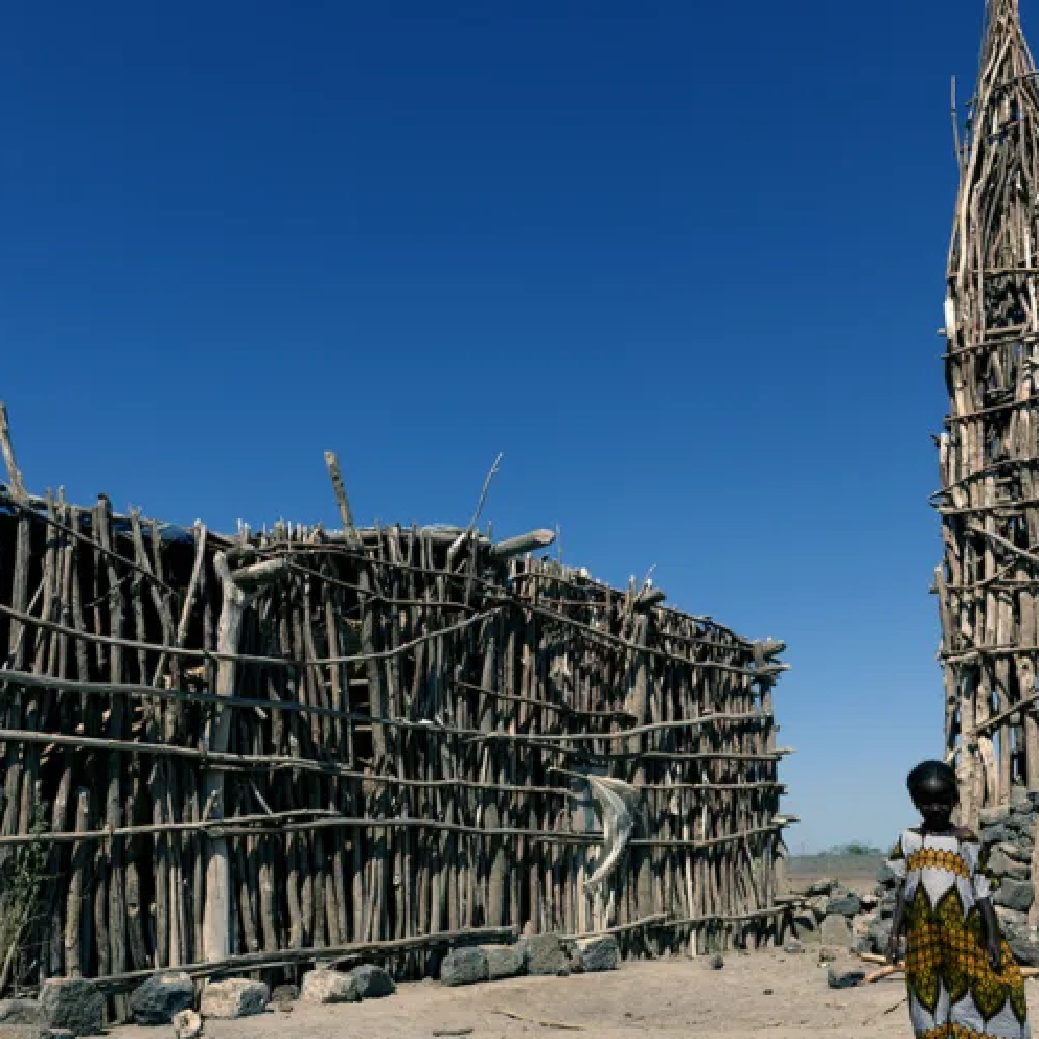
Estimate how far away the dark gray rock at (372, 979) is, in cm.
863.3
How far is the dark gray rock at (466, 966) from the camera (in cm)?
936.7
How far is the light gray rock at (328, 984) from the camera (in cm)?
840.6
